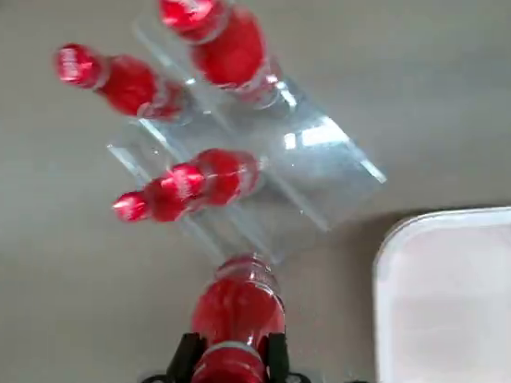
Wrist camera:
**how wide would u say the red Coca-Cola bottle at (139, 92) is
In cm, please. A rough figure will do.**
4 cm

